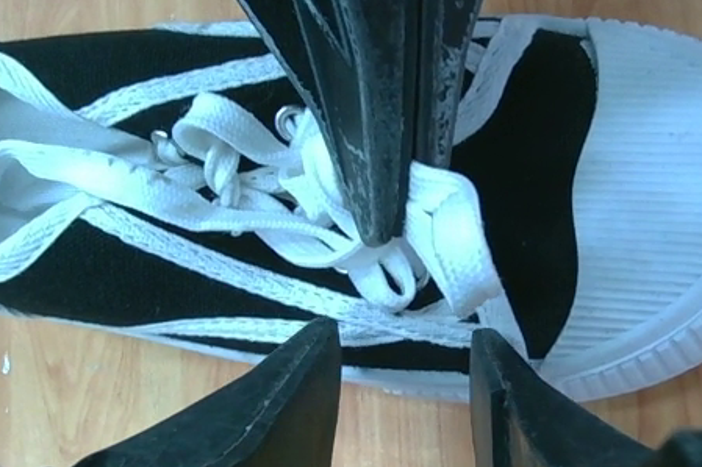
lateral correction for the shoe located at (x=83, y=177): left
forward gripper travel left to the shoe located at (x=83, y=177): 0.024 meters
